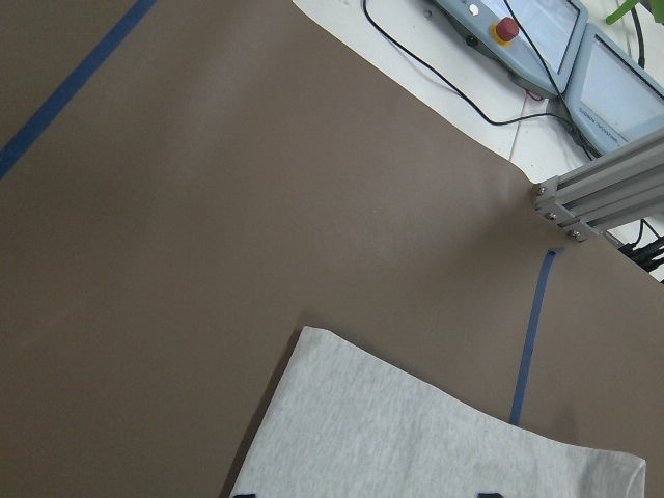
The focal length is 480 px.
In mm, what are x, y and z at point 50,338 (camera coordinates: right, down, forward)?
(-152, 47, 259)

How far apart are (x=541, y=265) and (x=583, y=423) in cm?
14.1

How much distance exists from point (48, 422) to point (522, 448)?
1.076 ft

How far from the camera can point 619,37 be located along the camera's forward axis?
85.5cm

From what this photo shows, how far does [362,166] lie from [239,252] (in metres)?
0.128

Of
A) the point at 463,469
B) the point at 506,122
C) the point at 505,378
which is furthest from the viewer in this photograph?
the point at 506,122

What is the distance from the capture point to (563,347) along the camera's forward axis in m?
0.429

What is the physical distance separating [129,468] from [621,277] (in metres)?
0.479

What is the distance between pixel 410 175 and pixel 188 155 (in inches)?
7.15

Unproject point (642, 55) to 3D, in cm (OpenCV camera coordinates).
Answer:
(55.6, -35.2, 85.9)

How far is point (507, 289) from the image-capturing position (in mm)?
418

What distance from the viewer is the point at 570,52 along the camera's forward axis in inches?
27.85

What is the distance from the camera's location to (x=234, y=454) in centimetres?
28.3

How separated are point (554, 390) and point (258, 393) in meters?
0.260

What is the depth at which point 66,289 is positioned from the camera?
10.59 inches

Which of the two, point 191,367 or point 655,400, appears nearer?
point 191,367

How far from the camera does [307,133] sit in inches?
14.63

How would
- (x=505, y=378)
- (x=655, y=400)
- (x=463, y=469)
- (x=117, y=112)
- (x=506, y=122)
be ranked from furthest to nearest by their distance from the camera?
(x=506, y=122), (x=655, y=400), (x=505, y=378), (x=463, y=469), (x=117, y=112)

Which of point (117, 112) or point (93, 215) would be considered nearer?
point (93, 215)

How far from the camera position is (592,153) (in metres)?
0.701

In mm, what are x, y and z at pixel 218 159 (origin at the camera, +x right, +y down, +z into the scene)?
(-79, -64, 332)

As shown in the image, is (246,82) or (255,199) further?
(246,82)

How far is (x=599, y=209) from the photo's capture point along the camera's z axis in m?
0.428
